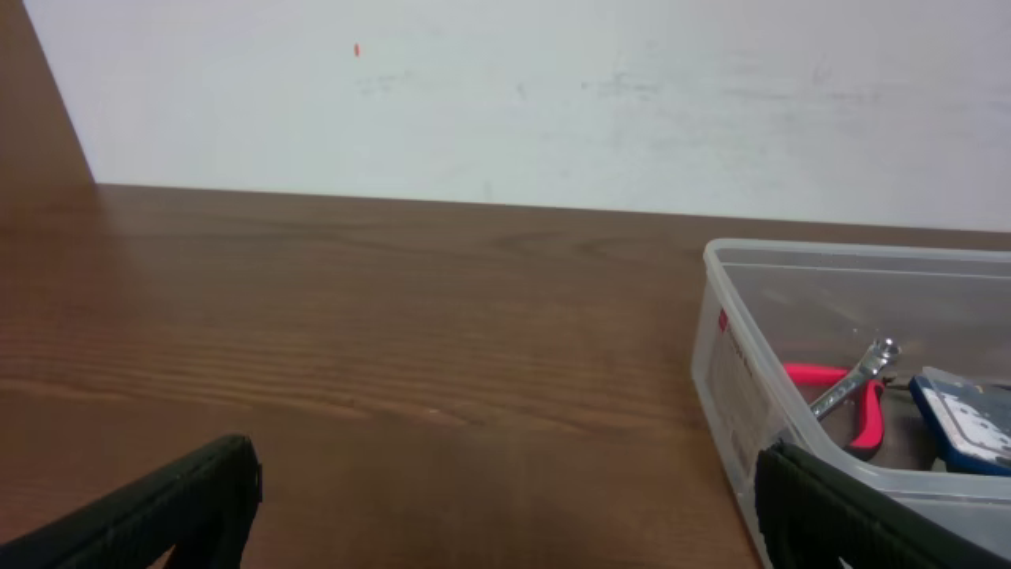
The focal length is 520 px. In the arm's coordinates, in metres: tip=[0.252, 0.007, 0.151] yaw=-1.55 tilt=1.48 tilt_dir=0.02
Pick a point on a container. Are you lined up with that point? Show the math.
Container: pixel (801, 299)
Where the gripper would land if it went straight down: below the image
Error right in the image ≈ 0.200 m
Error up in the image ≈ 0.225 m
Image right, in the arm's axes = (cos(yaw), sin(yaw)) = (cos(-1.55), sin(-1.55)) = (0.021, -1.000)
Image up, in the arm's axes = (-sin(yaw), cos(yaw)) = (1.000, 0.021)
Move = error right * image right + error up * image up = 0.200 * (0.021, -1.000) + 0.225 * (1.000, 0.021) = (0.229, -0.195) m
Target = tip + move = (0.252, 0.007) + (0.229, -0.195) = (0.481, -0.188) m
Length of the move = sqrt(0.229^2 + (-0.195)^2) = 0.301 m
Lined up (within 0.02 m)? 0.301 >= 0.02, so no
